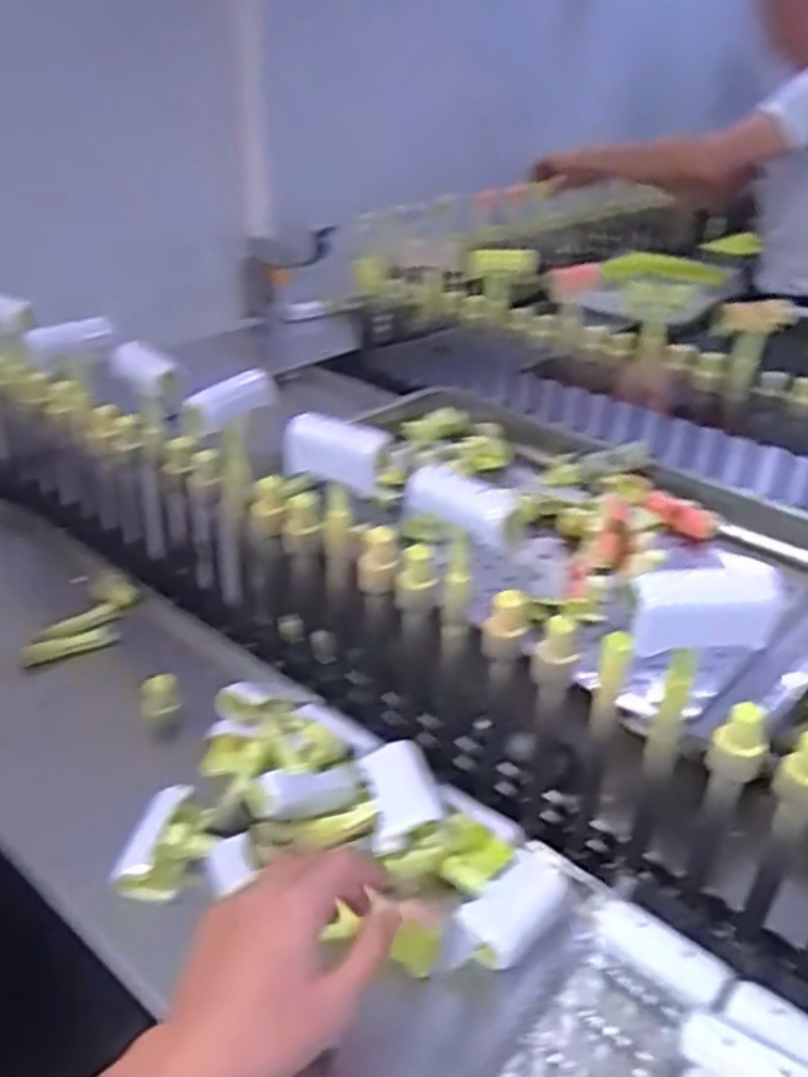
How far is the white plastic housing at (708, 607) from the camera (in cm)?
45.5
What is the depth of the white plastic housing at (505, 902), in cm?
54.9
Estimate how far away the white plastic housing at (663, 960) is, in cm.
51.2
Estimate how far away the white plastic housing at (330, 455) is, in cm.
58.9
